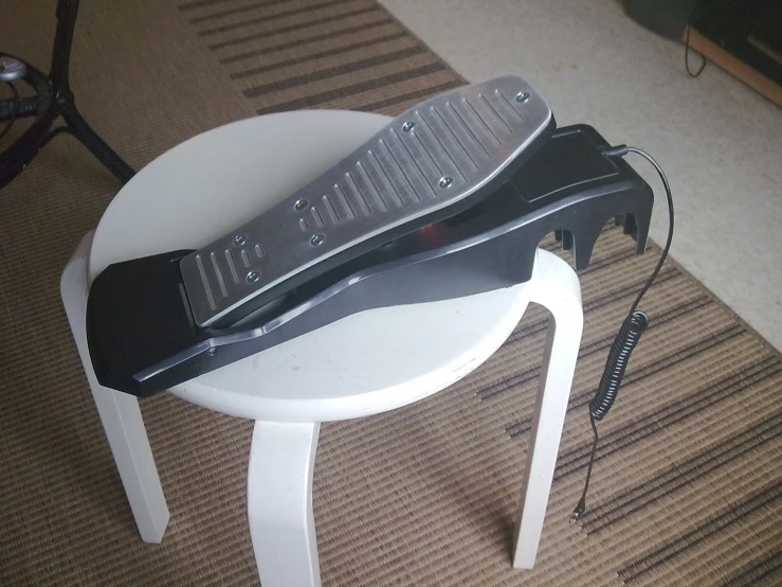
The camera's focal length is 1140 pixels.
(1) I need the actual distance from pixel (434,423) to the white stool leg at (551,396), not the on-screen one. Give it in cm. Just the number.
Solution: 29.5
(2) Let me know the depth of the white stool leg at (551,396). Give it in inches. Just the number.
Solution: 32.2
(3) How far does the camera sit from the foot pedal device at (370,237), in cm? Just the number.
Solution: 70.9
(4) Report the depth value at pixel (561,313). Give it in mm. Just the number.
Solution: 775
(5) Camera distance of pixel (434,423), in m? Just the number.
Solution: 1.099
